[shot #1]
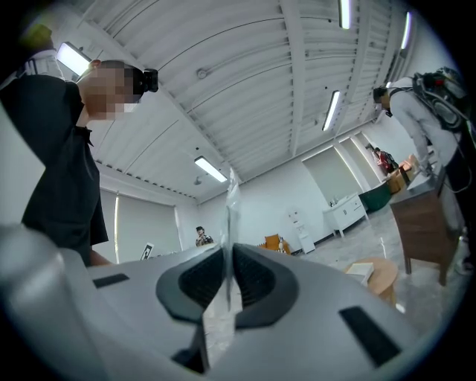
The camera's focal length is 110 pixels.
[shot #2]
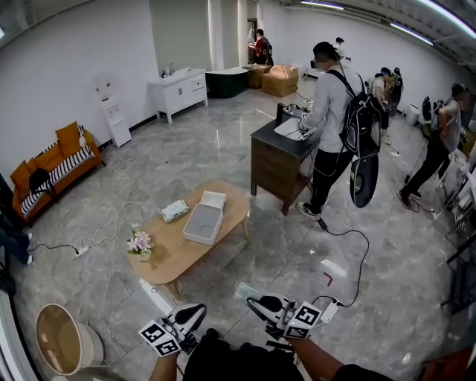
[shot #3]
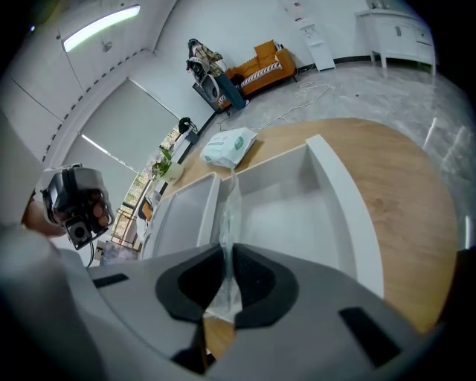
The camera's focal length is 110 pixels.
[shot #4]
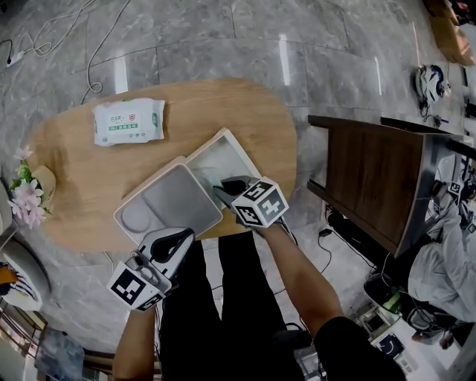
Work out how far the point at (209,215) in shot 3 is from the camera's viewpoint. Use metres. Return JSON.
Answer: {"value_m": 0.14}
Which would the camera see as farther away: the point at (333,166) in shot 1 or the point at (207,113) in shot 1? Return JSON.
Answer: {"value": "point at (333,166) in shot 1"}
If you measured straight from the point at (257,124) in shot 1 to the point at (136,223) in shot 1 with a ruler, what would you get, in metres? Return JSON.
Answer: {"value_m": 3.53}
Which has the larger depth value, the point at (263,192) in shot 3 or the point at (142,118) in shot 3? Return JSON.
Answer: {"value": "point at (142,118) in shot 3"}
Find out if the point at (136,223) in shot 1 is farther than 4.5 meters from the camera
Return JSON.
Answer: {"value": false}
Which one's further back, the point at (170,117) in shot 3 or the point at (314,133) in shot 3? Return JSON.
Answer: {"value": "point at (170,117) in shot 3"}
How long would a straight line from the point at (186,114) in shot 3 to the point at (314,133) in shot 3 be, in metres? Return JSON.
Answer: {"value_m": 3.61}
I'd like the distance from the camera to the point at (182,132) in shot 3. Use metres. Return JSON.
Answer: {"value_m": 2.81}
